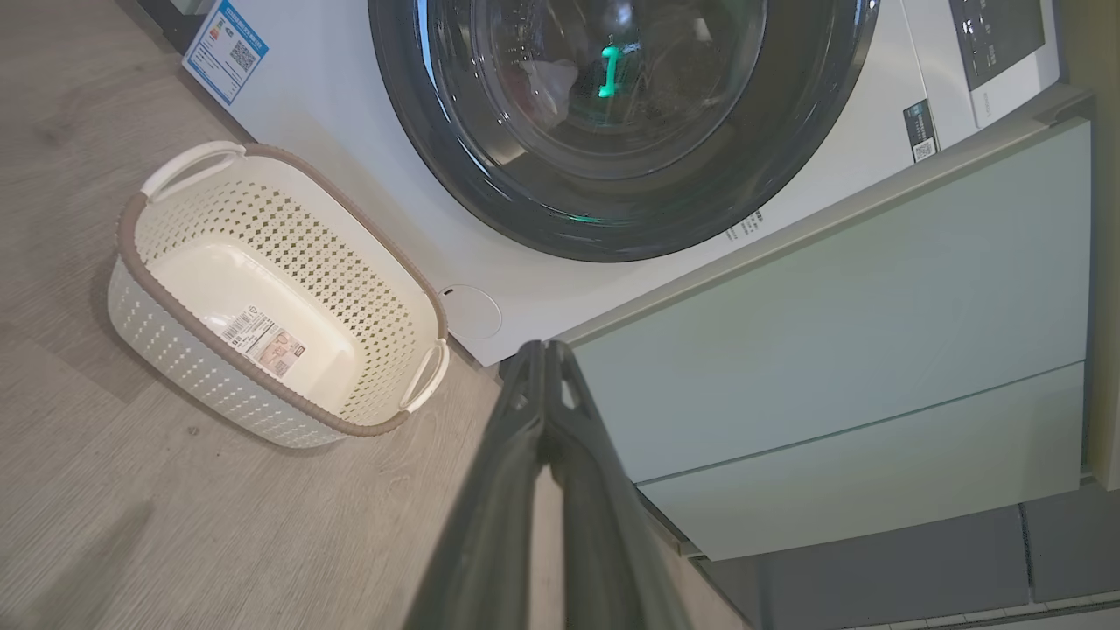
- the basket physical width: 29 cm
- range the washing machine at pixel x=573, y=143 to the basket at pixel x=274, y=304: 41 cm
- estimated depth of the basket: 52 cm
